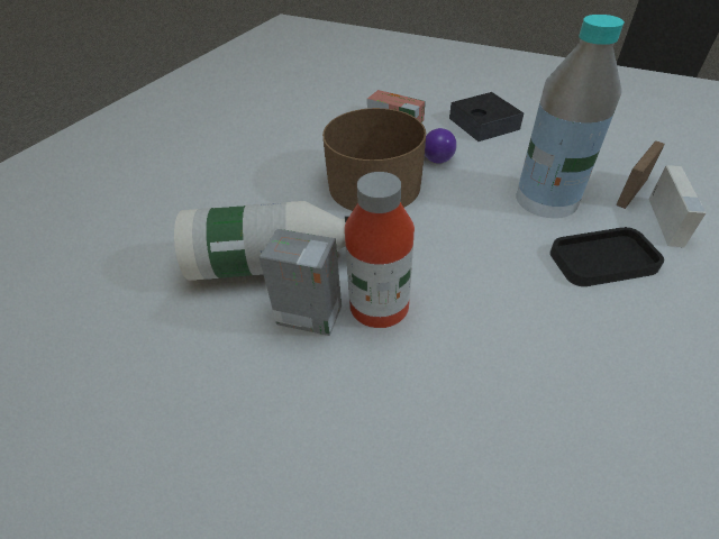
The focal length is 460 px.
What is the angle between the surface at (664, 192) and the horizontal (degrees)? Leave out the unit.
90
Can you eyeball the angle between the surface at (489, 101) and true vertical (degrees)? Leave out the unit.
90
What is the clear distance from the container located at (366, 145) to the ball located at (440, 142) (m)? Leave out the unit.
0.018
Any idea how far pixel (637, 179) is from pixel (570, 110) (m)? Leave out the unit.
0.120
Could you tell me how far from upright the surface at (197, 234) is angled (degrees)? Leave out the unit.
57
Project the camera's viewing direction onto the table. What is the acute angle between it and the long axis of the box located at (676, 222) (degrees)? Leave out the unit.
12
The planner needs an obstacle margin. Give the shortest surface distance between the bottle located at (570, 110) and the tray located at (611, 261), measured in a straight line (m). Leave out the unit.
0.038
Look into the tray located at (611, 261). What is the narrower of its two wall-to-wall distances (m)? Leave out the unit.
0.046
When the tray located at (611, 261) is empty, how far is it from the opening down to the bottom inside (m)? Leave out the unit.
0.008
